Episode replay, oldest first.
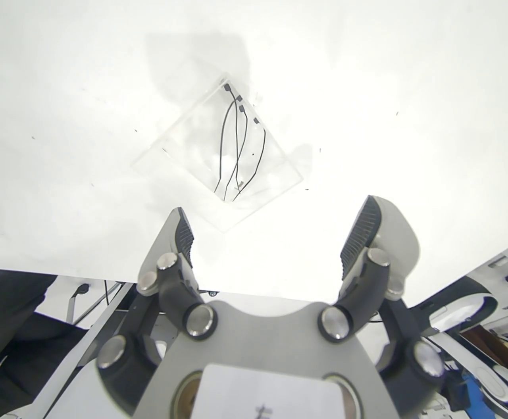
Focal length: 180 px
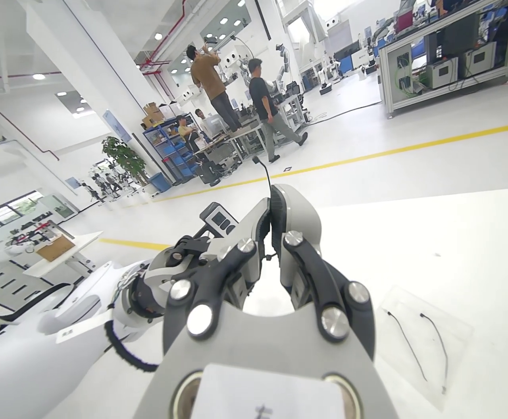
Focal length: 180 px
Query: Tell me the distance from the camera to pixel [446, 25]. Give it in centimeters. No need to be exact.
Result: Around 212 cm.
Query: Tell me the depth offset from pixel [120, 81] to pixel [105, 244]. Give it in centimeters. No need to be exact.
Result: Something like -69 cm.
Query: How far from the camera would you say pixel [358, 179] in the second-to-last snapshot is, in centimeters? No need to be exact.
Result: That's 20 cm.
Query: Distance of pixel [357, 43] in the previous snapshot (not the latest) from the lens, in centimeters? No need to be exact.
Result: Depth: 13 cm.
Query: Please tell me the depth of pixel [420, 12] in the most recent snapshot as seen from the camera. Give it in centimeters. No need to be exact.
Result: It's about 239 cm away.
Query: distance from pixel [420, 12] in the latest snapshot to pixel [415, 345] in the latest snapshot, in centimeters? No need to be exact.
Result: It comes to 392 cm.
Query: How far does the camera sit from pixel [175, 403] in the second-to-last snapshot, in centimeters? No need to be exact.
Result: Somewhere near 4 cm.
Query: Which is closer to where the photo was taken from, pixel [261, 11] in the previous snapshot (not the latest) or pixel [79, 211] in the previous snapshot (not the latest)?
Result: Pixel [261, 11] in the previous snapshot (not the latest), it seems.
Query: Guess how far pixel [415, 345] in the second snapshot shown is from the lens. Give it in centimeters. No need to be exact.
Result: About 26 cm.
